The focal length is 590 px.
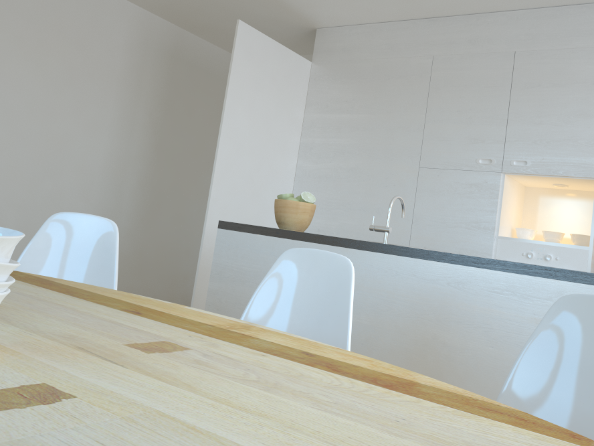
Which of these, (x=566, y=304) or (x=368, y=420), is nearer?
(x=368, y=420)

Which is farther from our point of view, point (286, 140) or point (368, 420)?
point (286, 140)

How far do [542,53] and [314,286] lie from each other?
2.96 metres

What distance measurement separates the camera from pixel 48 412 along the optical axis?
607 millimetres

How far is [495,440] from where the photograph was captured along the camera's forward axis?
2.37 feet

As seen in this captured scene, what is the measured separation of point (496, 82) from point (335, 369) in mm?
3544

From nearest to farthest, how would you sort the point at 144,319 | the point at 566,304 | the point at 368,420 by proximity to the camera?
the point at 368,420, the point at 144,319, the point at 566,304

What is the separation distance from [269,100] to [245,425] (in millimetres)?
4067

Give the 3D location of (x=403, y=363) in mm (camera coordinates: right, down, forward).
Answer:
(412, 544, 2337)

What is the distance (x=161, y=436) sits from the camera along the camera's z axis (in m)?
0.59

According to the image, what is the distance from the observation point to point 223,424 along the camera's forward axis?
25.4 inches

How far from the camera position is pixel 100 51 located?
15.8 feet

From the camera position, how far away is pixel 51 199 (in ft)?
15.3

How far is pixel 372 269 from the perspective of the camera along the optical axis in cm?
245

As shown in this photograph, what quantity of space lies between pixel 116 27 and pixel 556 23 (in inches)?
136

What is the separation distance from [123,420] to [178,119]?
522 cm

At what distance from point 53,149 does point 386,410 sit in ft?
14.4

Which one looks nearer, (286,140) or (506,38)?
(506,38)

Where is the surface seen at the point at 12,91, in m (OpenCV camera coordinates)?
(-2.07, -0.96, 4.29)

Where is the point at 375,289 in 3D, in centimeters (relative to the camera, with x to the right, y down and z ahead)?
(32, 27, 243)

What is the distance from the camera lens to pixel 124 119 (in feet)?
16.8

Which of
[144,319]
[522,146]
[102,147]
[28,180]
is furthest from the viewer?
[102,147]

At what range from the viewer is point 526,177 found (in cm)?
399
